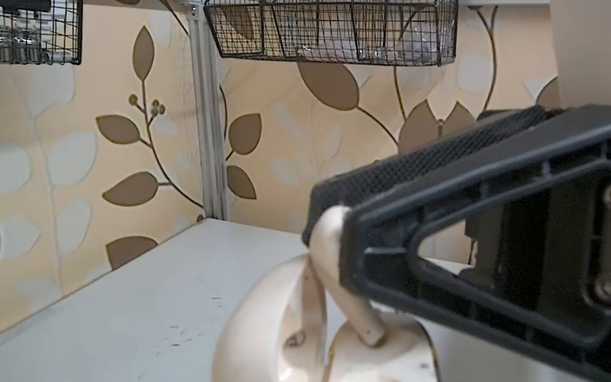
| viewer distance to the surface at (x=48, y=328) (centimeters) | 63.6 |
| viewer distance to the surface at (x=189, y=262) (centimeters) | 77.3 |
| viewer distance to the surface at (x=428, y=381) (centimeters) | 8.0 |
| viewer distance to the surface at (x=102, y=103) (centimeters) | 74.6 |
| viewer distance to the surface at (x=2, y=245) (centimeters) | 65.4 |
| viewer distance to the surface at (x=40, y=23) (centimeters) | 47.7 |
